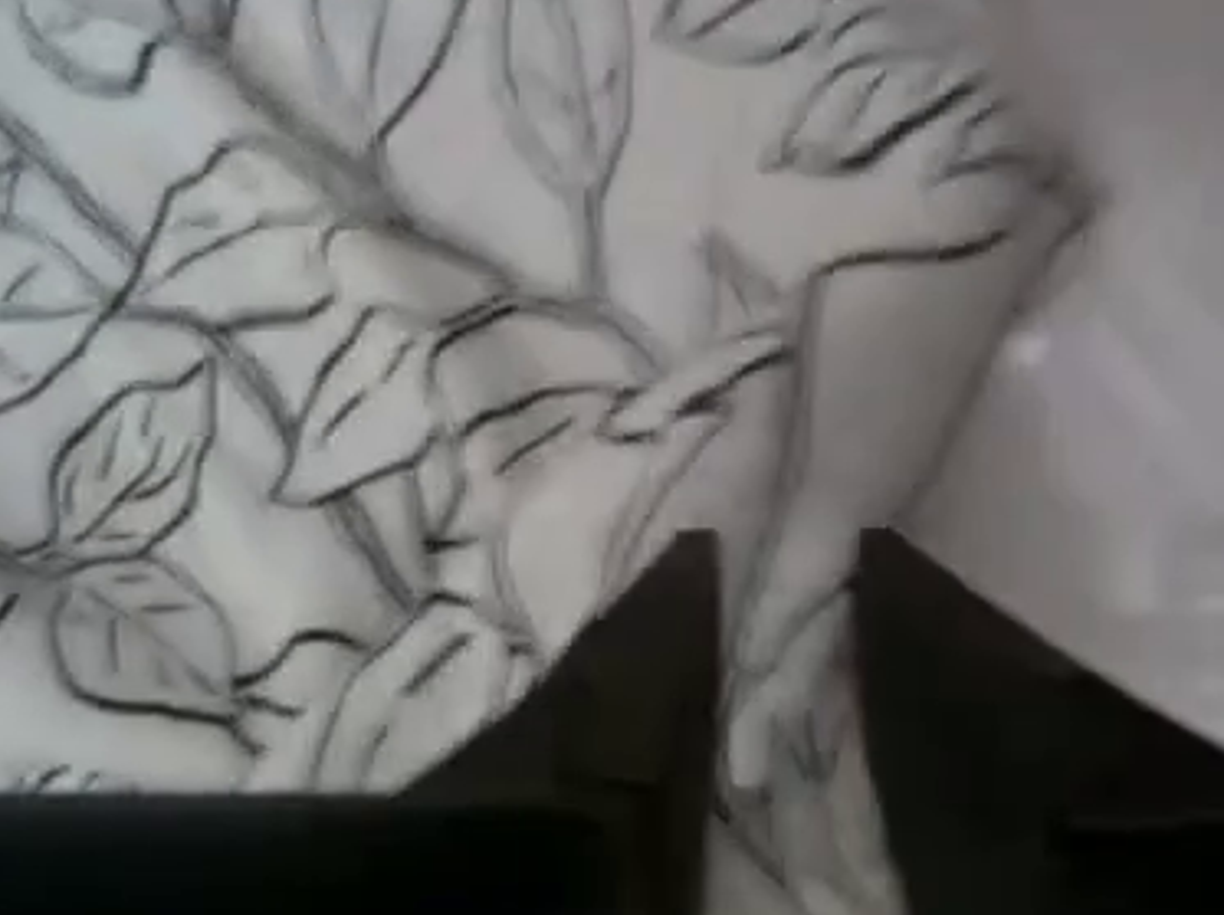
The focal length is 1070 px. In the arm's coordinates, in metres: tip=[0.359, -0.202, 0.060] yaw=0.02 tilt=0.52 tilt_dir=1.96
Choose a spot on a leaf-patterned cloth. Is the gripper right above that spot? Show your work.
Leaf-patterned cloth: at (336, 211)
Where the gripper would land: (819, 567)
Gap right in the picture ≈ -0.080 m
Gap up in the picture ≈ 0.059 m
Picture right, in the arm's axes = (cos(yaw), sin(yaw)) = (cos(0.02), sin(0.02)) = (1.000, 0.020)
Picture up, in the arm's axes = (-sin(yaw), cos(yaw)) = (-0.020, 1.000)
Move = gap right × picture right + gap up × picture up = -0.080 × (1.000, 0.020) + 0.059 × (-0.020, 1.000) = (-0.081, 0.057) m
Target = tip + move = (0.359, -0.202) + (-0.081, 0.057) = (0.278, -0.145) m
Length of the move = √((-0.081)² + 0.057²) = 0.099 m
Lined up (within 0.02 m)? 0.099 ≥ 0.02, so no
